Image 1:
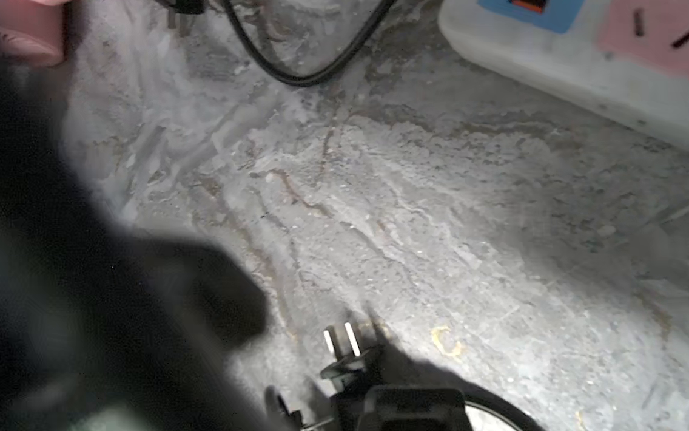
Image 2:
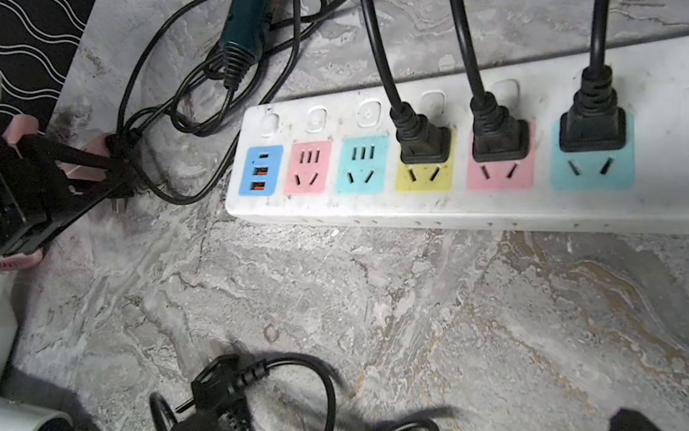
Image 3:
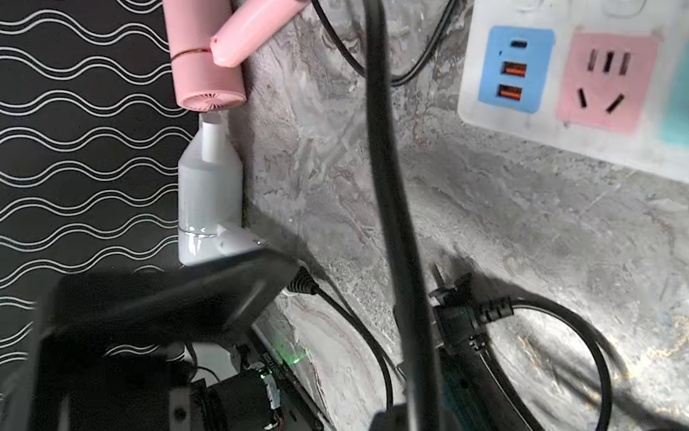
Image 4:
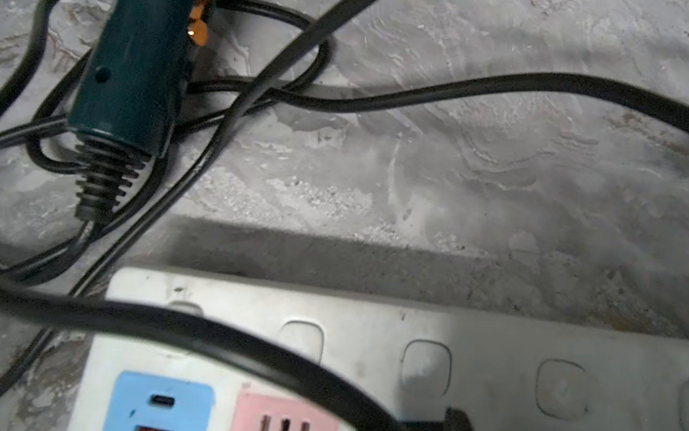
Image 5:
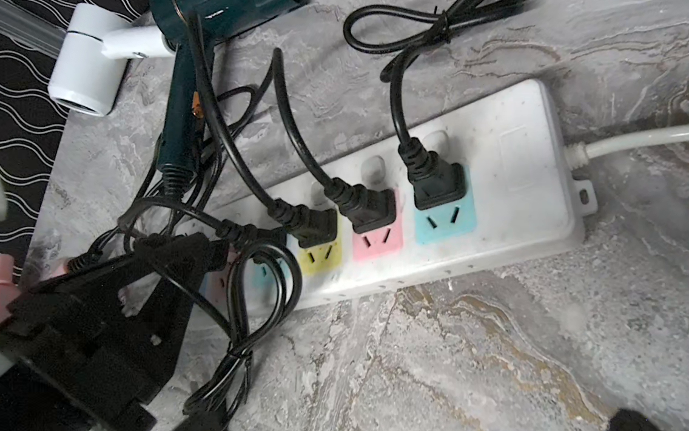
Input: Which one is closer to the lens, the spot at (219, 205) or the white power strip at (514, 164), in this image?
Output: white power strip at (514, 164)
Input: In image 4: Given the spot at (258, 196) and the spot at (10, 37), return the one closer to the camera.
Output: spot at (258, 196)
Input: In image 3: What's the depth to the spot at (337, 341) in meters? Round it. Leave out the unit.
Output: 0.38
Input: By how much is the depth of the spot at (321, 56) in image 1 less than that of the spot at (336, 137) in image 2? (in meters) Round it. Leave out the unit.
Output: 0.05
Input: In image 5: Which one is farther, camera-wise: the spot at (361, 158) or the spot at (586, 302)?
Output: spot at (361, 158)
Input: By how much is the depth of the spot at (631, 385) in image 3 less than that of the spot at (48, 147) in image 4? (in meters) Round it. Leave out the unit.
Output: 0.04
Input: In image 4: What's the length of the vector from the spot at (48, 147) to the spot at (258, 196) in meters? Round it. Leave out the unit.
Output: 0.10
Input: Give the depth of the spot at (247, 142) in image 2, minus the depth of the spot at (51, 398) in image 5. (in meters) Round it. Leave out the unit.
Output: 0.09
